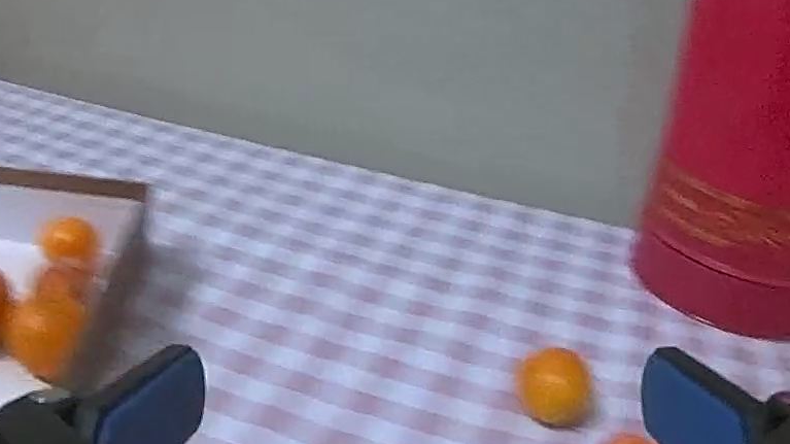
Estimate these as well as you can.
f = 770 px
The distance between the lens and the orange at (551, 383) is 12.6 in.
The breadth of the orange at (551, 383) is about 1.3 in.
